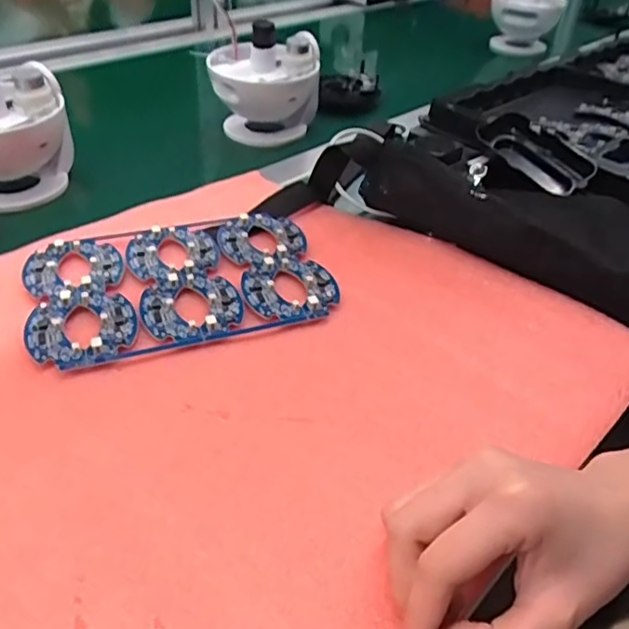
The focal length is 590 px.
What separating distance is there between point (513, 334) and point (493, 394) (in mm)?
54

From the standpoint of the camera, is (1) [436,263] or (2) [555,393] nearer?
(2) [555,393]

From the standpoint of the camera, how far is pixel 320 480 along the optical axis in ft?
1.005

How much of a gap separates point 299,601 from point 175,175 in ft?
3.699

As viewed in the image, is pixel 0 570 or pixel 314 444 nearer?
pixel 0 570

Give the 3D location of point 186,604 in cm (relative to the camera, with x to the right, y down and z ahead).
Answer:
(-5.5, 12.5, 25.5)

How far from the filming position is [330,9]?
1.322 m

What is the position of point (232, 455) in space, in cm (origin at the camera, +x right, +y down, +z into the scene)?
(-4.4, 7.5, 31.3)

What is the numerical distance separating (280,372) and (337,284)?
94mm

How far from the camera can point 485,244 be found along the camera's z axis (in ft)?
1.466

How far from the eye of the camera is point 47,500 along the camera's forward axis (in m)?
0.288

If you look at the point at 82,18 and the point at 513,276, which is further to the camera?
the point at 82,18

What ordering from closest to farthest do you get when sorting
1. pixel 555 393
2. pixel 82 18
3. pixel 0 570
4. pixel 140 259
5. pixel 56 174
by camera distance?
1. pixel 0 570
2. pixel 555 393
3. pixel 140 259
4. pixel 56 174
5. pixel 82 18

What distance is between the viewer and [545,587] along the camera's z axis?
0.236m

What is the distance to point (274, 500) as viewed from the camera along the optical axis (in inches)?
11.69

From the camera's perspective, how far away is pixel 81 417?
1.071 ft

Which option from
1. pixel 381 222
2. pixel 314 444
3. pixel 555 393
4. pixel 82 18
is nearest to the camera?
pixel 314 444

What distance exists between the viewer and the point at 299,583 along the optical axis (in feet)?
0.867

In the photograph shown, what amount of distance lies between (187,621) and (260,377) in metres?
0.142

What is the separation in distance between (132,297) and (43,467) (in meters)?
0.136

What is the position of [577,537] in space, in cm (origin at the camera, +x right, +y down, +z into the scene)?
(10.4, 8.8, 23.4)

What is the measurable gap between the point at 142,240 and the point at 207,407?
173mm

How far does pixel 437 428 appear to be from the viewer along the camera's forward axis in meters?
0.335
